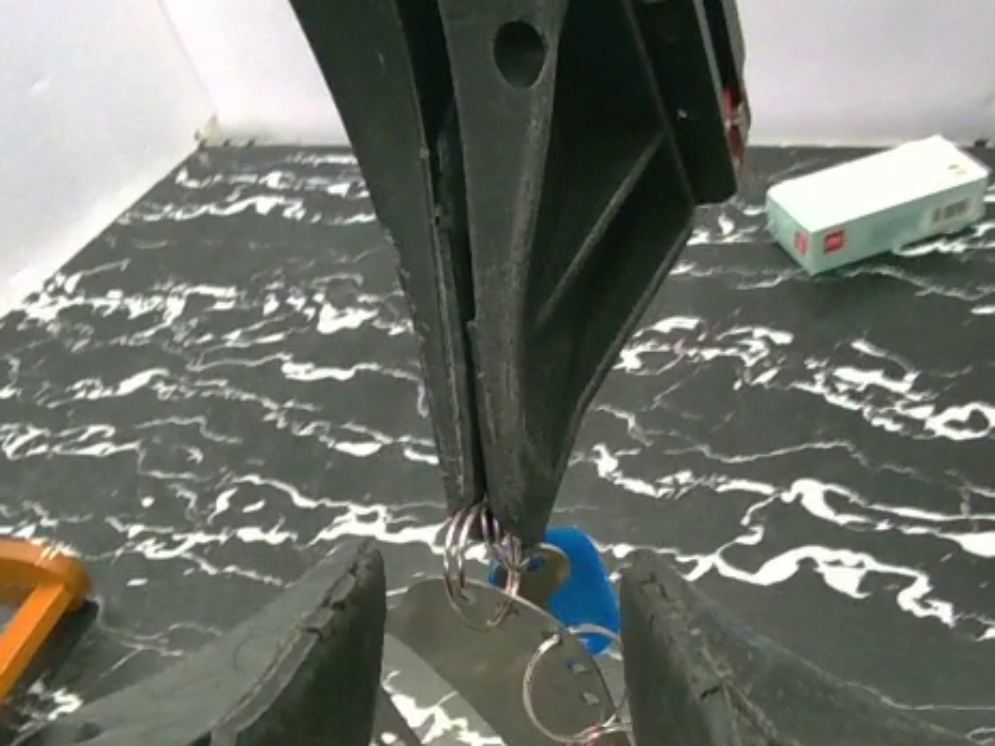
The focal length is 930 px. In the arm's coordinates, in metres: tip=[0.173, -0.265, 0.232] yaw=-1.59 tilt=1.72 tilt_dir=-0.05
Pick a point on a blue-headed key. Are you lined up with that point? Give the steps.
Blue-headed key: pixel (584, 605)
Going straight down, the gripper lands at: (519, 636)
Offset right in the picture ~ 0.011 m
Offset up in the picture ~ 0.010 m
Picture right, in the arm's axes = (cos(yaw), sin(yaw)) = (cos(-1.59), sin(-1.59)) = (-0.019, -1.000)
Picture up, in the arm's axes = (-sin(yaw), cos(yaw)) = (1.000, -0.019)
Move = offset right * picture right + offset up * picture up = 0.011 * (-0.019, -1.000) + 0.010 * (1.000, -0.019) = (0.010, -0.011) m
New position = tip + move = (0.173, -0.265) + (0.010, -0.011) = (0.183, -0.276) m
Length of the move = sqrt(0.010**2 + (-0.011)**2) = 0.015 m
Lined up (within 0.02 m)? 0.015 < 0.02, so yes
